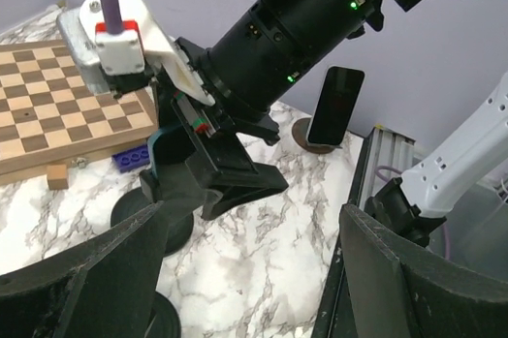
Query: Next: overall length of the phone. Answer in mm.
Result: 148 mm
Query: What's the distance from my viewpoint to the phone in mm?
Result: 629 mm
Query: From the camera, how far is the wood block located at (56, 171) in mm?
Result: 522 mm
